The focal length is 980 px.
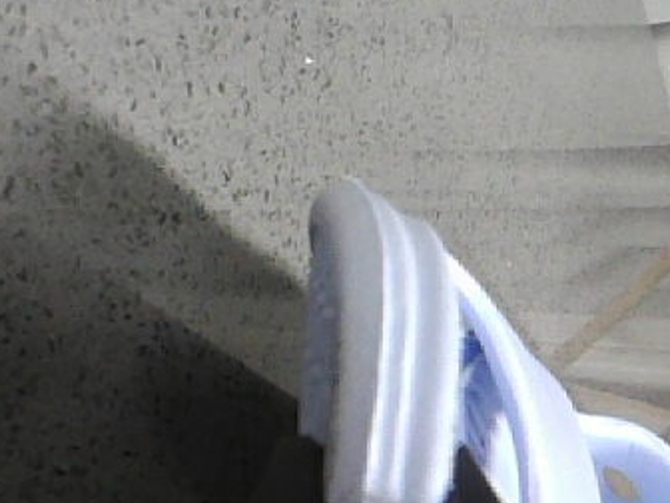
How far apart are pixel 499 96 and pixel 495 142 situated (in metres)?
0.02

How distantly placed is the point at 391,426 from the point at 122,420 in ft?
0.39

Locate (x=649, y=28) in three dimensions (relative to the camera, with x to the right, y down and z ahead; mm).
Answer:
(233, -165, 718)

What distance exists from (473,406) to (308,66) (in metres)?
0.14

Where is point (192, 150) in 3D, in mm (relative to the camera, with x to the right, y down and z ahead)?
(-32, -23, 221)

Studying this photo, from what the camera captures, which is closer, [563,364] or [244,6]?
[244,6]

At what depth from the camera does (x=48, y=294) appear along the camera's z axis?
0.18m

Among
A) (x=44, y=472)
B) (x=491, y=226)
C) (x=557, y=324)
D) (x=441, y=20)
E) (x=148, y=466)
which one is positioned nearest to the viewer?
(x=44, y=472)

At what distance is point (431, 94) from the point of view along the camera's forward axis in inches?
13.62

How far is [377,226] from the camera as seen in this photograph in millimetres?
116

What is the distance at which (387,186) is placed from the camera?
0.31 metres

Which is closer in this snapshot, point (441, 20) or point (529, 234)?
point (441, 20)

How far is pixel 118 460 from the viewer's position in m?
0.20

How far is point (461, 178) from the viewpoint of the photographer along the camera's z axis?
1.228ft

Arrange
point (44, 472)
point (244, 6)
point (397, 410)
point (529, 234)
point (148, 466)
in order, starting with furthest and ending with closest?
point (529, 234)
point (244, 6)
point (148, 466)
point (44, 472)
point (397, 410)

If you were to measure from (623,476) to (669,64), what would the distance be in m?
0.64

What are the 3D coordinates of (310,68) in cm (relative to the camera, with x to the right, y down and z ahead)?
(-0.7, -5.0, 26.7)

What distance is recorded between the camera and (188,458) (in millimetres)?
223

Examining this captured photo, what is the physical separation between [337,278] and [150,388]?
109 mm

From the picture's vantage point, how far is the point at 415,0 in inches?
13.03

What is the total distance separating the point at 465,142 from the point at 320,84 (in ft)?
0.39

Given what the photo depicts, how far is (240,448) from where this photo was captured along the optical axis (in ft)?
0.79
